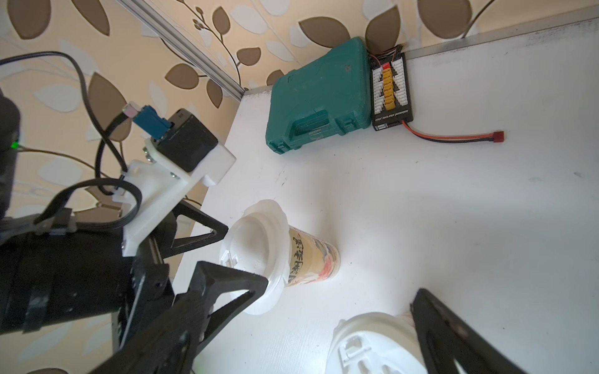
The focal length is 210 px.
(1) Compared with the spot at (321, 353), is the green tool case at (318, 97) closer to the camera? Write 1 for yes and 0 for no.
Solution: 0
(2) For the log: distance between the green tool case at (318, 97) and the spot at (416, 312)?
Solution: About 0.416 meters.
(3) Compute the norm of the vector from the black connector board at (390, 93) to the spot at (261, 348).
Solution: About 0.506 meters.
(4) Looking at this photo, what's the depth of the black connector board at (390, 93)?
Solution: About 0.388 meters.
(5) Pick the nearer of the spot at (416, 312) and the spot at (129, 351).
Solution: The spot at (129, 351).
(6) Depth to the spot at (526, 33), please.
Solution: About 0.321 meters.
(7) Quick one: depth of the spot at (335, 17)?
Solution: About 0.422 meters.
